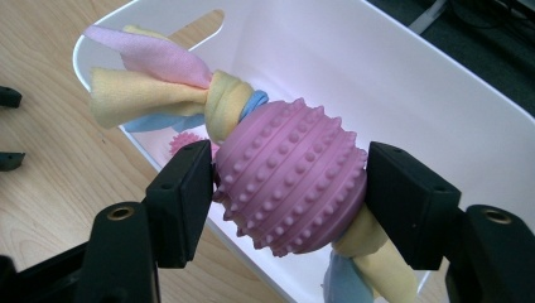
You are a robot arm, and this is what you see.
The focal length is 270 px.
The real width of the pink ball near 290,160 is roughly 1.9 inches.
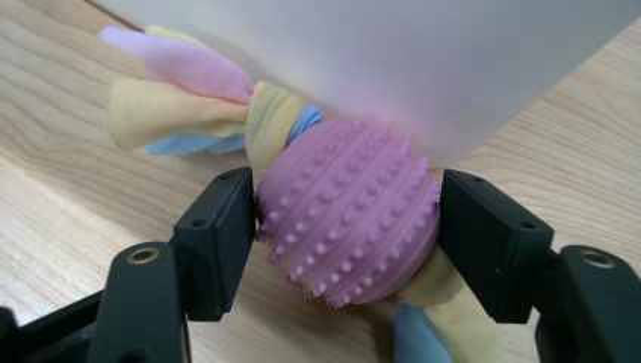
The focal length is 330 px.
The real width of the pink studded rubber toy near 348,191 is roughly 1.9 inches.
